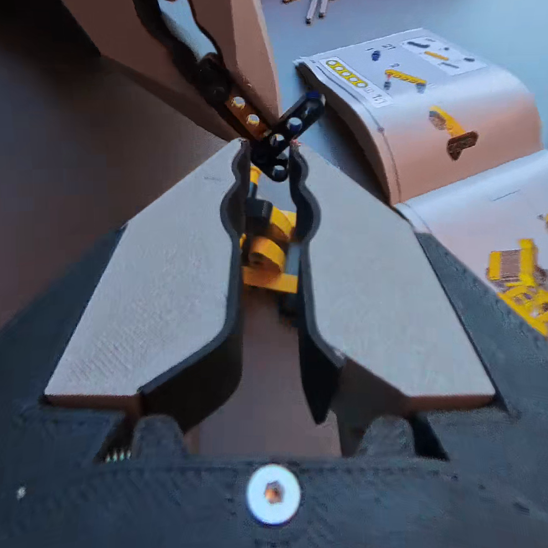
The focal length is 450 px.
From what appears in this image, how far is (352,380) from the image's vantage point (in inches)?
2.84

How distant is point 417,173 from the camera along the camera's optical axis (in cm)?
22.1

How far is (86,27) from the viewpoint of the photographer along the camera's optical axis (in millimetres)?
143

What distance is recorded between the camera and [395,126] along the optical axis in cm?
21.6

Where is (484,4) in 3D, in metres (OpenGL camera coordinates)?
(0.157, 0.203, -0.297)

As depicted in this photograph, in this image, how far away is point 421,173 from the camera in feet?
0.73

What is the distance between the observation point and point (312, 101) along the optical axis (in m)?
0.13

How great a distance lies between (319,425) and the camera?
18.2cm

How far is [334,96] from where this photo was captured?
0.754 feet

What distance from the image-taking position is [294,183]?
12.2cm
